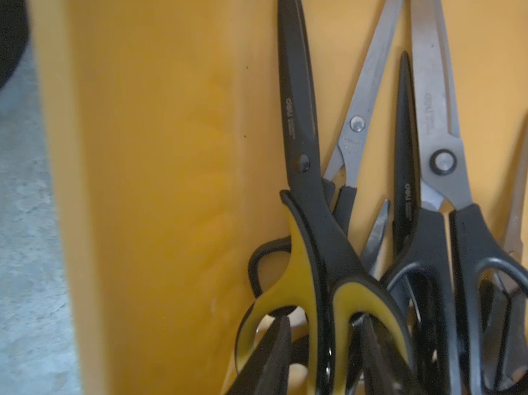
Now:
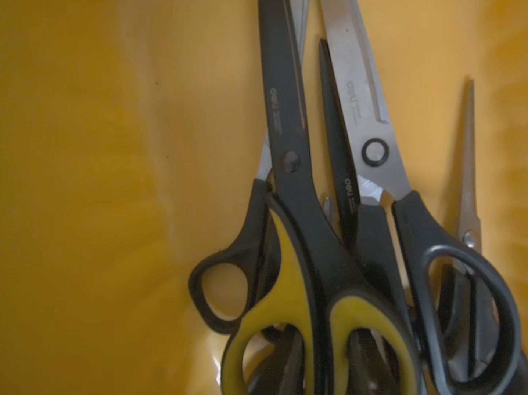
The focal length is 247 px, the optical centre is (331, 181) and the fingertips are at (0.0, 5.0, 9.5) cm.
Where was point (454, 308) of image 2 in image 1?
[490, 321]
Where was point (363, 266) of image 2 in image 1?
[416, 267]
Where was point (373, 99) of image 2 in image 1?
[447, 113]
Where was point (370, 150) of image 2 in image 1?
[439, 159]
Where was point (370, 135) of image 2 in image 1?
[440, 146]
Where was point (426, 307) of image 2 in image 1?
[471, 313]
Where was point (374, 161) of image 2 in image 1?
[441, 170]
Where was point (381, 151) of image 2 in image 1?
[450, 162]
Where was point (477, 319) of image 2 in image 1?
[509, 336]
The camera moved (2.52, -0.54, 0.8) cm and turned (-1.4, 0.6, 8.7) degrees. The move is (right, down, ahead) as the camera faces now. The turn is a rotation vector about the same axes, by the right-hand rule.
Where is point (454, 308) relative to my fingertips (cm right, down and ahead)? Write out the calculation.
Match in image 1: (490, 321)
Lens distortion: small
With the camera's turn undone = (490, 321) rotated by (1.4, -0.6, -8.7) degrees = (503, 287)
Shift in x = 503 - 454 = 49 px
Pixels from centre = 503 - 331 = 172 px
Depth = (focal length × move right - pixels from centre × move ahead) / shift = (247 × 2.52 - 172 × 0.8) / 49 = (622.44 - 137.6) / 49 = 484.84 / 49 = 9.9 cm
Right of the camera ≈ 5.0 cm
Down from the camera ≈ 4.8 cm
Offset = (right, down, depth) - fingertips = (5.0, 4.8, 9.9) - (0.0, 5.0, 9.5) = (5.0, -0.2, 0.4) cm
Between the fingers? maybe
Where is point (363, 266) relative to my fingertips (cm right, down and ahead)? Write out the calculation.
Match in image 1: (416, 267)
Lens distortion: small
With the camera's turn undone = (416, 267) rotated by (1.4, -0.6, -8.7) degrees = (424, 247)
Shift in x = 424 - 363 = 61 px
Pixels from centre = 424 - 331 = 93 px
Depth = (focal length × move right - pixels from centre × move ahead) / shift = (247 × 2.52 - 93 × 0.8) / 61 = (622.44 - 74.4) / 61 = 548.04 / 61 = 9.0 cm
Right of the camera ≈ 1.2 cm
Down from the camera ≈ 2.9 cm
Offset = (right, down, depth) - fingertips = (1.2, 2.9, 9.0) - (0.0, 5.0, 9.5) = (1.2, -2.1, -0.5) cm
Between the fingers? no
